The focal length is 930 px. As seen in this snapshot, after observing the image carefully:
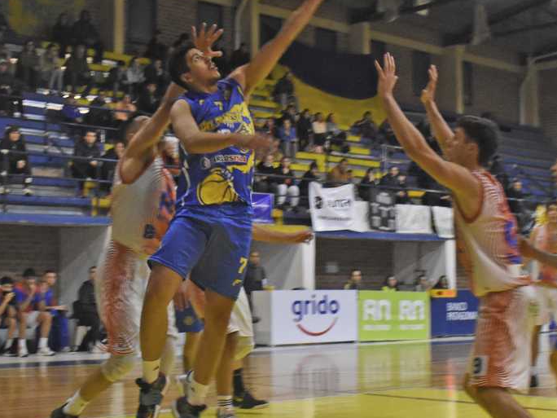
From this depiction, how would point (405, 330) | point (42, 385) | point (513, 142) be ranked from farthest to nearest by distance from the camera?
point (513, 142)
point (405, 330)
point (42, 385)

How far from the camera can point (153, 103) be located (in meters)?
19.6

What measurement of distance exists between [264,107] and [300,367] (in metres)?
12.8

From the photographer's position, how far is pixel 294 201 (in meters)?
18.9

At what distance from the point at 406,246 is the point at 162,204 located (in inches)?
728

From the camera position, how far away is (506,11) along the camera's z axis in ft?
98.1

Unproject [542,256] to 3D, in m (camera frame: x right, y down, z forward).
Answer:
(1.27, 0.23, 4.42)

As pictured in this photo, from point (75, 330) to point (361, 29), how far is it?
51.5ft

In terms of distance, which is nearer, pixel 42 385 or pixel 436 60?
pixel 42 385

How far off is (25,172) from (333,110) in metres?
11.9

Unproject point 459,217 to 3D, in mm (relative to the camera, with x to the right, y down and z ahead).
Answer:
(832, 38, 4231)

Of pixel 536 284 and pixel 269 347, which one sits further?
pixel 269 347

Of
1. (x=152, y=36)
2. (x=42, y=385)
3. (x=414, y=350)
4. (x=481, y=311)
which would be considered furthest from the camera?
(x=152, y=36)

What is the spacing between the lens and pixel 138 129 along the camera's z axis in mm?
5300

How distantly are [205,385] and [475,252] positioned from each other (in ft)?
4.94

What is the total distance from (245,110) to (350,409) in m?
3.16

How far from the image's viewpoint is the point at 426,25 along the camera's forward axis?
30503 mm

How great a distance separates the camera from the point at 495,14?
30.2 m

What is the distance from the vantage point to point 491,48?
32.4 m

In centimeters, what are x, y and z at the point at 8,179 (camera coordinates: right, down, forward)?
(-459, -50, 1622)

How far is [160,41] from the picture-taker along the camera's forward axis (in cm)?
2432

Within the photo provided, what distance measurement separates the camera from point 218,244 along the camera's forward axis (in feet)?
15.3

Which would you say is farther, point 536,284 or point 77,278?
point 77,278
